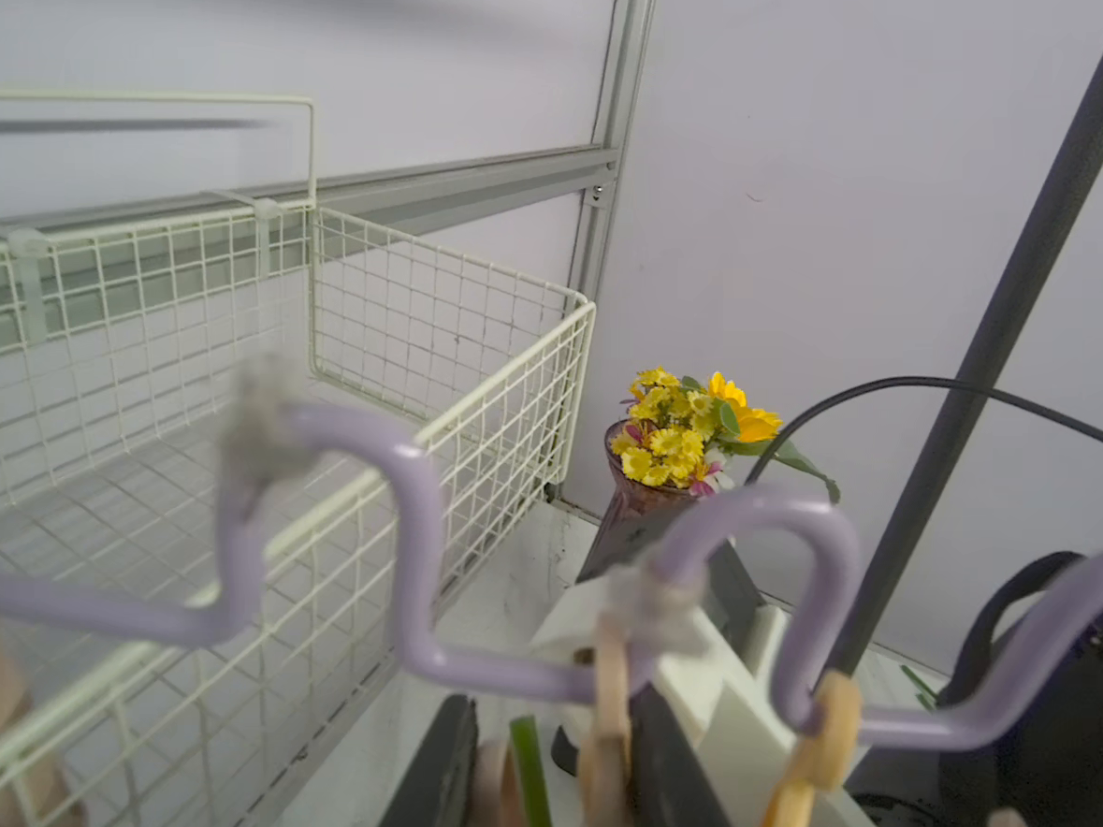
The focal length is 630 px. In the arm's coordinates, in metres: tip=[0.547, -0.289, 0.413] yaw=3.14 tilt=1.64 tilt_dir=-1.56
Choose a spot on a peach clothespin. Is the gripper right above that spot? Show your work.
Peach clothespin: at (610, 751)
Going straight down, the gripper lands at: (559, 729)
Offset right in the picture ≈ 0.006 m
Offset up in the picture ≈ -0.009 m
Picture right, in the arm's axes = (cos(yaw), sin(yaw)) = (cos(3.14), sin(3.14)) = (-1.000, 0.002)
Picture up, in the arm's axes = (-sin(yaw), cos(yaw)) = (-0.002, -1.000)
Move = offset right × picture right + offset up × picture up = 0.006 × (-1.000, 0.002) + (-0.009) × (-0.002, -1.000) = (-0.006, 0.009) m
Target = tip + move = (0.547, -0.289) + (-0.006, 0.009) = (0.541, -0.280) m
Length of the move = √((-0.006)² + 0.009²) = 0.011 m
Lined up (within 0.02 m)? 0.011 < 0.02, so yes
